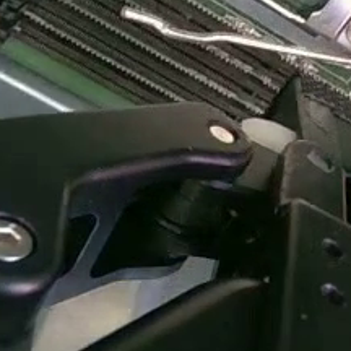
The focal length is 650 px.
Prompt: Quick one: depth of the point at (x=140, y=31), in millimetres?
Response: ~193 mm

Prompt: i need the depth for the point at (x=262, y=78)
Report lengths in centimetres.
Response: ~19.6 cm

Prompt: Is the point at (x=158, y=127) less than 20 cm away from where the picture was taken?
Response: yes

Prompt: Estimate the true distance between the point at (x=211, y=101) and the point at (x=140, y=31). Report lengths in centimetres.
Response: ~3.0 cm

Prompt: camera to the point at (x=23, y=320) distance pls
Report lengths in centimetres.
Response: ~7.6 cm

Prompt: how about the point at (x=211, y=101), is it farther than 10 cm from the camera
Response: yes

